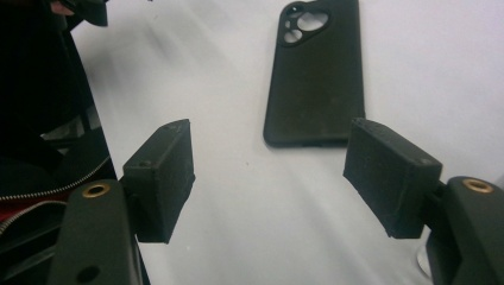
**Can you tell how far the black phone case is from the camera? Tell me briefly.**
Estimated at 8.3 in.

